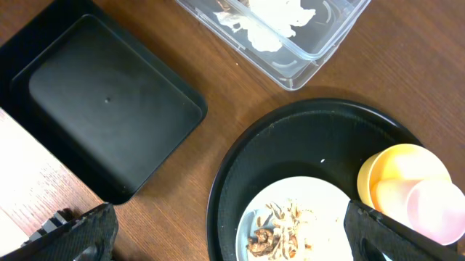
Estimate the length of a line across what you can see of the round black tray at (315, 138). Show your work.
Physical size ≈ 30.9 cm
Edge pixels: (208, 208), (390, 118)
Apparent size = √((390 - 208)² + (208 - 118)²) = 203 px
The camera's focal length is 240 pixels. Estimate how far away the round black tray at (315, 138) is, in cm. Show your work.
Depth = focal length × physical size / apparent size = 240 × 30.9 / 203 = 36.5 cm
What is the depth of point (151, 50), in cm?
36.9
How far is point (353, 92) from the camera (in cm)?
38.4
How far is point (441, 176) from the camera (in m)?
0.324
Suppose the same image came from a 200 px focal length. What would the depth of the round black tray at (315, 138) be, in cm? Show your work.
Depth = focal length × physical size / apparent size = 200 × 30.9 / 203 = 30.4 cm
